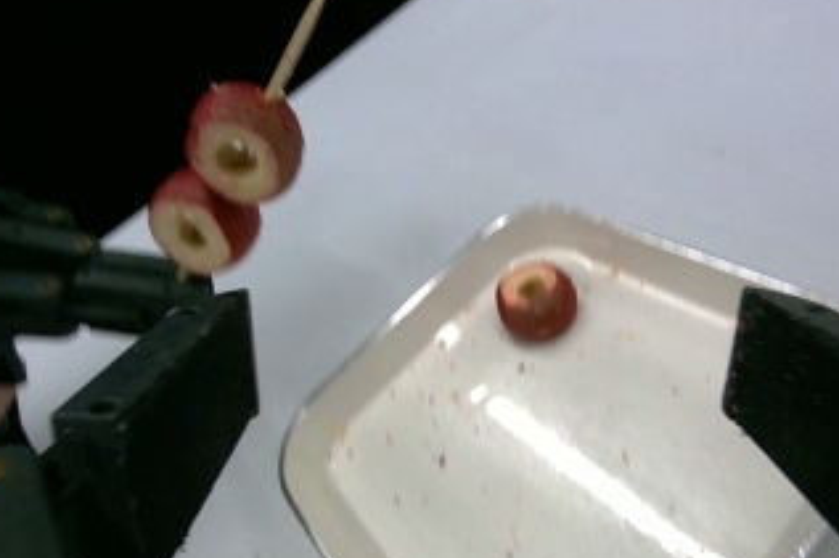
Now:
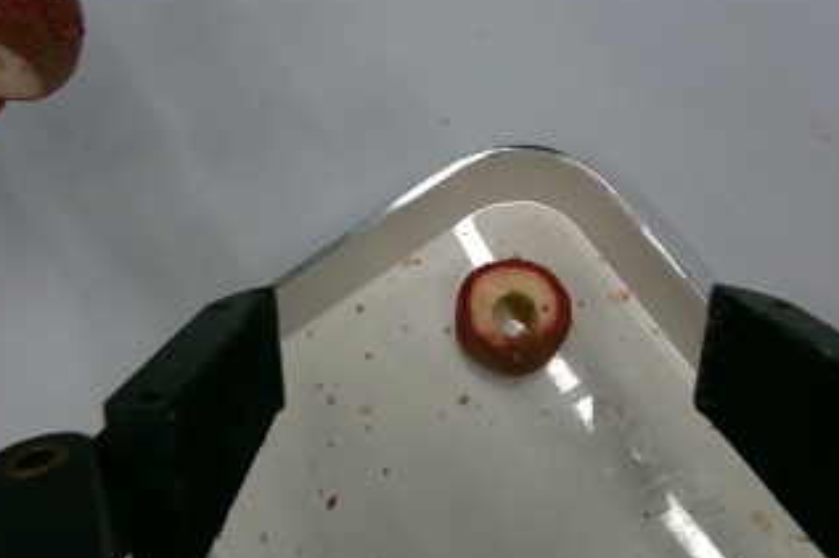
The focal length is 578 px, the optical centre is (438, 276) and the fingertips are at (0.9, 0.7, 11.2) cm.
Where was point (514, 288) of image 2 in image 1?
[528, 274]
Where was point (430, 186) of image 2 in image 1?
[468, 247]
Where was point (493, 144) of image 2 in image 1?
[507, 209]
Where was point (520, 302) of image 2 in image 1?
[534, 283]
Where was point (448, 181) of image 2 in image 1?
[482, 243]
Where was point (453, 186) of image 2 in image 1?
[485, 247]
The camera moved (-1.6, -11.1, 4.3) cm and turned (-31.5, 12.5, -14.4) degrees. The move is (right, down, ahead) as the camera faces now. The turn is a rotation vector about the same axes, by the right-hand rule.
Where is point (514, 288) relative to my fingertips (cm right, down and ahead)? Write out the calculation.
In image 1: (528, 274)
Lens distortion: small
With the camera's turn undone = (528, 274) rotated by (31.5, -12.5, 14.4) degrees = (446, -65)
Parallax in y = -65 - 288 = -353 px
Pixels from centre = -65 - 276 = -341 px
Depth = (focal length · move down - pixels from centre · move ahead) / parallax = (578 · (-11.1) - (-341) · 4.3) / (-353) = (-6415.8 - (-1466.3)) / (-353) = -4949.5 / (-353) = 14.0 cm
Right of the camera = (x - centre x) · depth / focal length = (514 - 438) · 14.0 / 578 = 1.8 cm
Down from the camera = (y - centre y) · depth / focal length = (288 - 276) · 14.0 / 578 = 0.3 cm
Offset = (right, down, depth) - fingertips = (1.8, 0.3, 14.0) - (0.9, 0.7, 11.2) = (0.9, -0.4, 2.8) cm
Between the fingers? no
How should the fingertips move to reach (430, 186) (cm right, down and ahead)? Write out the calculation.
In image 1: (468, 247)
Lens distortion: small
With the camera's turn undone = (468, 247) rotated by (31.5, -12.5, 14.4) degrees = (387, -126)
Parallax in y = -126 - 186 = -312 px
Pixels from centre = -126 - 276 = -402 px
Depth = (focal length · move down - pixels from centre · move ahead) / parallax = (578 · (-11.1) - (-402) · 4.3) / (-312) = (-6415.8 - (-1728.6)) / (-312) = -4687.2 / (-312) = 15.0 cm
Right of the camera = (x - centre x) · depth / focal length = (430 - 438) · 15.0 / 578 = -0.2 cm
Down from the camera = (y - centre y) · depth / focal length = (186 - 276) · 15.0 / 578 = -2.3 cm
Offset = (right, down, depth) - fingertips = (-0.2, -2.3, 15.0) - (0.9, 0.7, 11.2) = (-1.1, -3.0, 3.8) cm
Between the fingers? no
